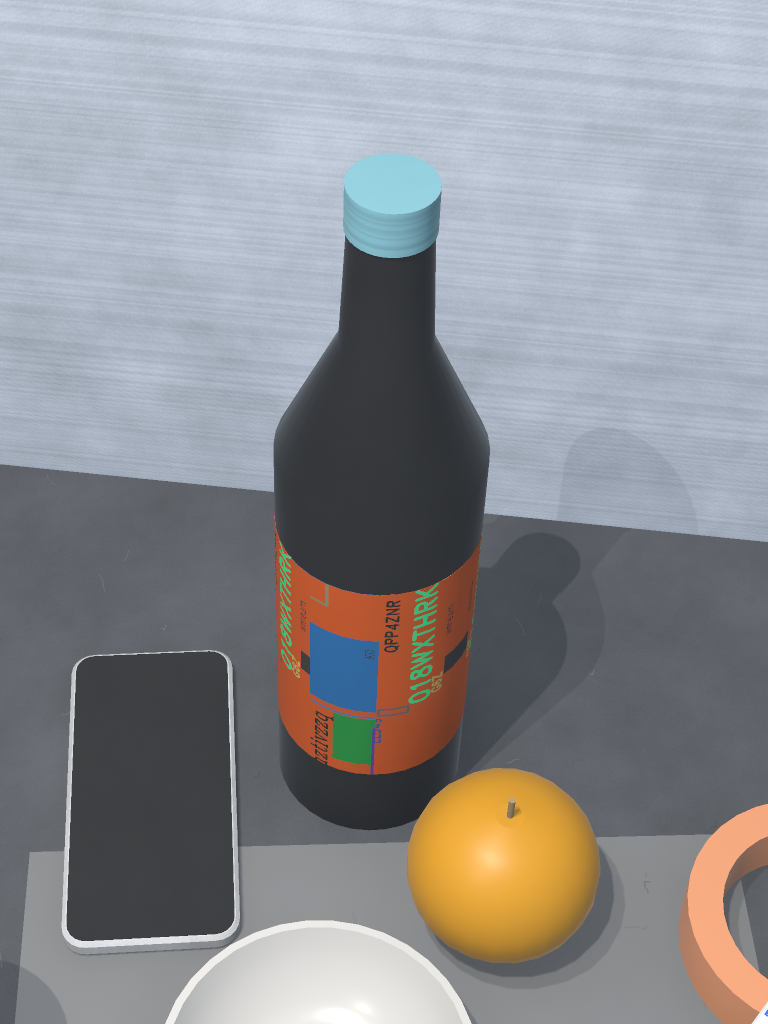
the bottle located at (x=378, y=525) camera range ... 25 inches
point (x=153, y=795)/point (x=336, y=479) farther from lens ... point (x=153, y=795)
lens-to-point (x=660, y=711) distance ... 32 inches
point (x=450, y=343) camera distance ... 36 inches
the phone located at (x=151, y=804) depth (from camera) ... 30 inches
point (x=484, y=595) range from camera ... 34 inches
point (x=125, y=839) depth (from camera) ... 30 inches
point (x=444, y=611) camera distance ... 27 inches
